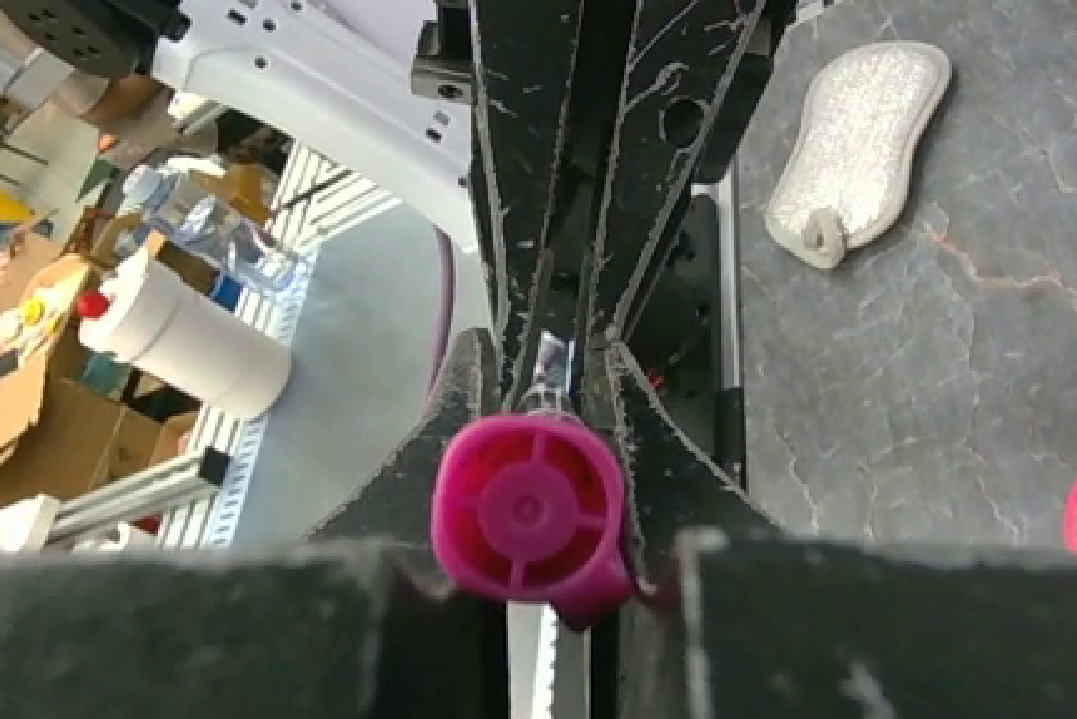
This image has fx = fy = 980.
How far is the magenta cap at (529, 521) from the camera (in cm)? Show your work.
True size: about 1.4 cm
Endpoints: (522, 417), (535, 602)
Apparent size = sqrt((535 - 522)^2 + (602 - 417)^2) = 185 px
Depth = focal length * true size / apparent size = 980 * 1.4 / 185 = 7.4 cm
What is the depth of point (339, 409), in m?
0.796
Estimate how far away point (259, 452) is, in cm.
84.0
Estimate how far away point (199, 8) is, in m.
0.375
